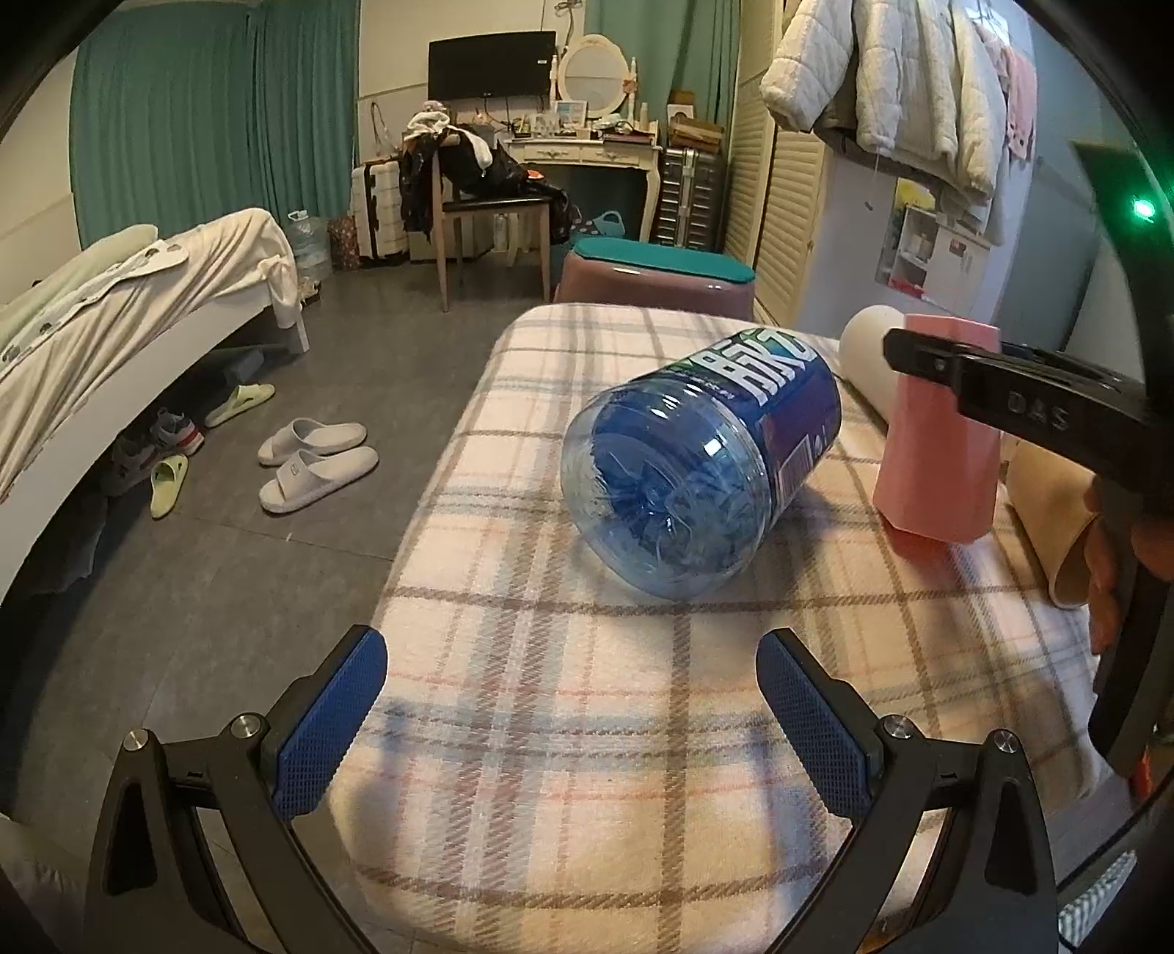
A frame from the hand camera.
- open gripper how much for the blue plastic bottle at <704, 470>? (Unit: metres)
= 0.060
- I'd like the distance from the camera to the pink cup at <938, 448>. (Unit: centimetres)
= 14.3
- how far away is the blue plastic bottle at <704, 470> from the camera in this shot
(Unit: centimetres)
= 11.7
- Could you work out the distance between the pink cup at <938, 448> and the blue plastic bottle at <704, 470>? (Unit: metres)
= 0.124
